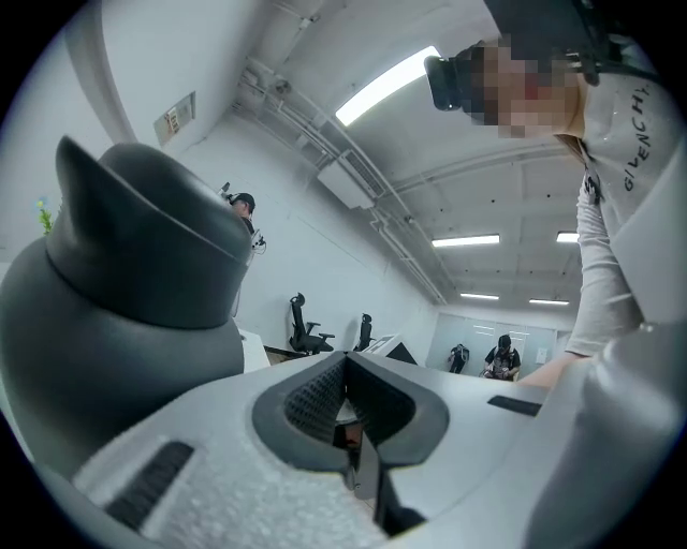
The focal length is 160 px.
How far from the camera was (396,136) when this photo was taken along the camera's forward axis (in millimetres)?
1942

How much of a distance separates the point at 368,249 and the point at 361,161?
1954mm

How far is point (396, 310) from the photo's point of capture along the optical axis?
455.3 centimetres

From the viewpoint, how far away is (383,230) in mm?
3239

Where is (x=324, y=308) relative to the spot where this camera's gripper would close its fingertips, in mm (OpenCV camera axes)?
(-375, 612, 2909)

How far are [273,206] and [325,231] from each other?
1.041 m

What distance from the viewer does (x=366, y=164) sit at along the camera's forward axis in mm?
2411

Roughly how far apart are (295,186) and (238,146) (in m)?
1.145

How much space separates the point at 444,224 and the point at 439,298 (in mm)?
3267

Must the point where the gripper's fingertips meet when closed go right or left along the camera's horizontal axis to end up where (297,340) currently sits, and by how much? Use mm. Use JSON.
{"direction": "left", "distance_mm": 697}

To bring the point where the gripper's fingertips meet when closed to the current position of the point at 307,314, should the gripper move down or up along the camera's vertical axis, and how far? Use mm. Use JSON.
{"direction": "down", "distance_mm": 689}

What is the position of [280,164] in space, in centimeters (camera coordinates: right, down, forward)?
(-106.9, -184.2, 233.8)

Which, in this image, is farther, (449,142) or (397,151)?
(397,151)

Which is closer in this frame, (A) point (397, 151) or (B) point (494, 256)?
(A) point (397, 151)

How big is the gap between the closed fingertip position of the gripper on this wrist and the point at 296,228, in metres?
2.757

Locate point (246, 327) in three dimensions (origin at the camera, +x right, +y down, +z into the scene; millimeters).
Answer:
(-1479, 826, 2177)

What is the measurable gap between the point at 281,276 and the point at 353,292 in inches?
62.32

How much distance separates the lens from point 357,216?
11.421 ft

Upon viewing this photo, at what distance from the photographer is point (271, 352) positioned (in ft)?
7.914

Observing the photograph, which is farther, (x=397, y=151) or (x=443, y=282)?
(x=443, y=282)

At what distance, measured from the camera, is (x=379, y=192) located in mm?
2619

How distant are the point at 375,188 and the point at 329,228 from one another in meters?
1.121

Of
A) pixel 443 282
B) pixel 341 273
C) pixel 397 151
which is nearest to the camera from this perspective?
pixel 397 151

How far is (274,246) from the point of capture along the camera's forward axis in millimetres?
2401

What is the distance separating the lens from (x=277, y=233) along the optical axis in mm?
2418

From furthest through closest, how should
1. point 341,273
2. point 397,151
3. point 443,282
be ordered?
1. point 443,282
2. point 341,273
3. point 397,151

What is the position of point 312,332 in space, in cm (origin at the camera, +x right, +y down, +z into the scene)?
(-57.5, 110.6, 286.8)
